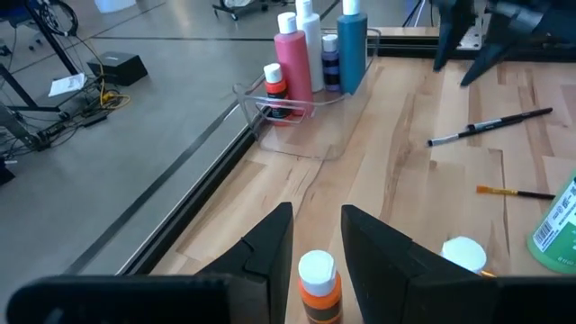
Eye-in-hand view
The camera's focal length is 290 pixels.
If someone viewed this photo upside down, would the orange bottle near (320,282) look higher than the paintbrush near (482,189) to them?
A: no B: yes
Answer: B
Suppose a person claims the orange bottle near (320,282) is closer to the lens than the paintbrush near (482,189). Is that person wrong or right?
A: wrong B: right
Answer: B
If a banner gradually covered the image from the bottom up, which of the paintbrush near (482,189) or the orange bottle near (320,282) would be hidden first?
A: the paintbrush B: the orange bottle
Answer: B
Does the paintbrush near (482,189) fall short of being as close to the camera as the orange bottle near (320,282)?
A: no B: yes
Answer: B
To make the paintbrush near (482,189)'s bounding box enclose the orange bottle near (320,282) as well, do you extend it on the right or left side?
A: right B: left
Answer: B
